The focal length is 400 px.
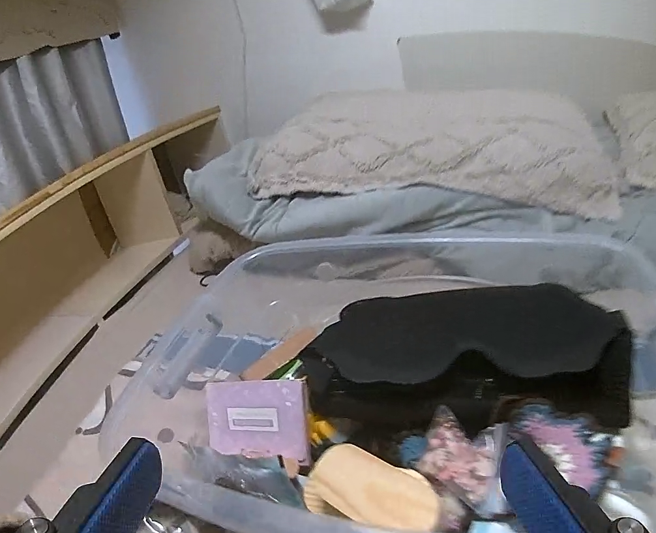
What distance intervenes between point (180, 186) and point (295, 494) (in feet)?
4.088

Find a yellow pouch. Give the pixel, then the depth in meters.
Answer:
[369, 494], 0.197 meters

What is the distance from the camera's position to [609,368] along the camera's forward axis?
0.223 meters

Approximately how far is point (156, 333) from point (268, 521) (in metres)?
0.589

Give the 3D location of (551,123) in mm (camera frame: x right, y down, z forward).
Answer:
(385, -264, 597)

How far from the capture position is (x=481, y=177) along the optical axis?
613mm

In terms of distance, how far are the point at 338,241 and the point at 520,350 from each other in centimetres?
19.2

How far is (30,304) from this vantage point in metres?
0.796

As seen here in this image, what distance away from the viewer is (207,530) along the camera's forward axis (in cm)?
30.7

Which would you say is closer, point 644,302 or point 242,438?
point 644,302

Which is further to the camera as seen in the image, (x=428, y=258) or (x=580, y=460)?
(x=428, y=258)

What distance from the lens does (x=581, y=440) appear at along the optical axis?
0.189 metres

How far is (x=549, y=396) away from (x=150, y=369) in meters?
0.290

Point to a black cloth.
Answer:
[473,335]

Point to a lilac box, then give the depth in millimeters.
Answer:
[258,416], 293 millimeters

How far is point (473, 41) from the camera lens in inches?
33.81

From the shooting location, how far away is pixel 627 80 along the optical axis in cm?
74.3

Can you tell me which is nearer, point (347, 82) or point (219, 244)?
point (219, 244)

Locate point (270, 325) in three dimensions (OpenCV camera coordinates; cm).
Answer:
(-5.9, 6.0, 40.9)

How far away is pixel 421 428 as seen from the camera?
26.1cm

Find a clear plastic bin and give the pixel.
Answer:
(212, 321)
